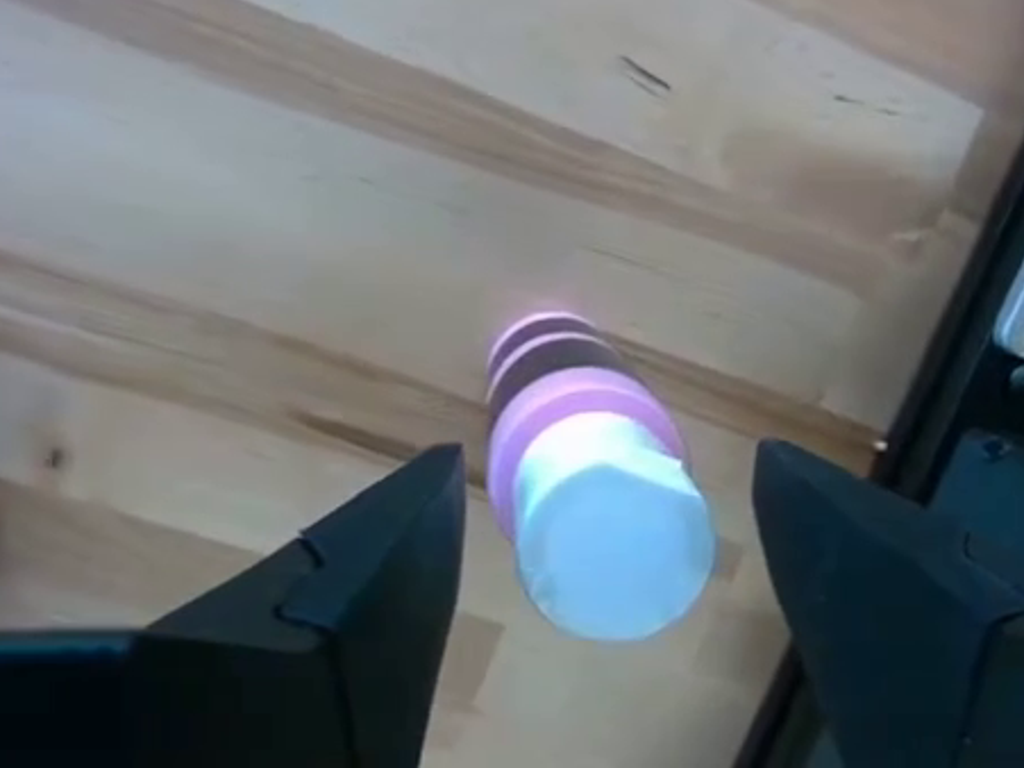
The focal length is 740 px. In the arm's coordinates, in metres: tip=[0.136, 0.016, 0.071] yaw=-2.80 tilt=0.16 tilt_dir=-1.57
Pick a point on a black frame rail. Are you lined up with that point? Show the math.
Black frame rail: at (1016, 382)
Where the gripper would land: (629, 477)
Error right in the picture ≈ 0.103 m
Error up in the picture ≈ -0.004 m
Picture right, in the arm's axes = (cos(yaw), sin(yaw)) = (cos(-2.80), sin(-2.80)) = (-0.942, -0.335)
Picture up, in the arm's axes = (-sin(yaw), cos(yaw)) = (0.335, -0.942)
Move = error right · picture right + error up · picture up = 0.103 · (-0.942, -0.335) + (-0.004) · (0.335, -0.942) = (-0.098, -0.031) m
Goal = tip + move = (0.136, 0.016) + (-0.098, -0.031) = (0.038, -0.015) m
Length of the move = √((-0.098)² + (-0.031)²) = 0.103 m
Lined up (within 0.02 m)? 0.103 ≥ 0.02, so no
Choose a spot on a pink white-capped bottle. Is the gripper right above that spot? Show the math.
Pink white-capped bottle: at (593, 507)
Where the gripper would land: (629, 477)
Error right in the picture ≈ -0.007 m
Error up in the picture ≈ 0.002 m
Picture right, in the arm's axes = (cos(yaw), sin(yaw)) = (cos(-2.80), sin(-2.80)) = (-0.942, -0.335)
Picture up, in the arm's axes = (-sin(yaw), cos(yaw)) = (0.335, -0.942)
Move = error right · picture right + error up · picture up = -0.007 · (-0.942, -0.335) + 0.002 · (0.335, -0.942) = (0.007, 0.000) m
Goal = tip + move = (0.136, 0.016) + (0.007, 0.000) = (0.143, 0.016) m
Length of the move = √(0.007² + 0.000²) = 0.007 m
Lined up (within 0.02 m)? 0.007 < 0.02, so yes
